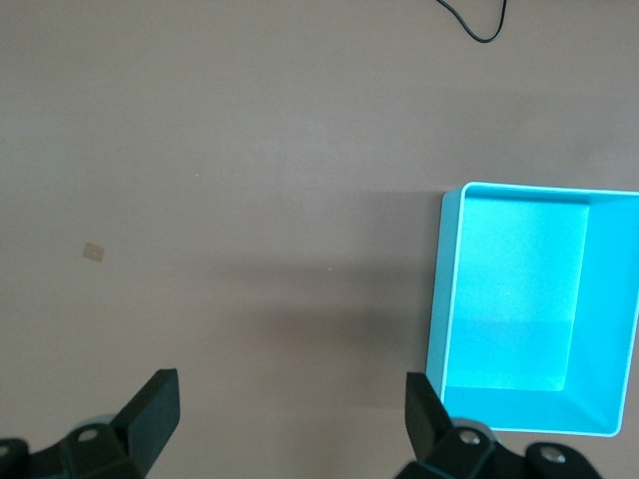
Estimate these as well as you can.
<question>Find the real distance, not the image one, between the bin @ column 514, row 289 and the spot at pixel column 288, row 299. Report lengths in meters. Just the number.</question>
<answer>0.345</answer>
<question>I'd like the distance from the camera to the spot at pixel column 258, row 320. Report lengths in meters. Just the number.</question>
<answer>0.589</answer>
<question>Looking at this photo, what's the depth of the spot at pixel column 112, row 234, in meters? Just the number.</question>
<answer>0.574</answer>
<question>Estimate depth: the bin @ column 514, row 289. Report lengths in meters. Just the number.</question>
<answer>0.584</answer>
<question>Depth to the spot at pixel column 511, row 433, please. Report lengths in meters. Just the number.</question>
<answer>0.612</answer>
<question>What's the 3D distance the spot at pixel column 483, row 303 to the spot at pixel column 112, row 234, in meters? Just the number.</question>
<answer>0.570</answer>
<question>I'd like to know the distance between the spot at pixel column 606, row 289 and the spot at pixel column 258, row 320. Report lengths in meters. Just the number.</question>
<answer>0.501</answer>
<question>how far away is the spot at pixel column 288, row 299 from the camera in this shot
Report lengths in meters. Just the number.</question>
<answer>0.585</answer>
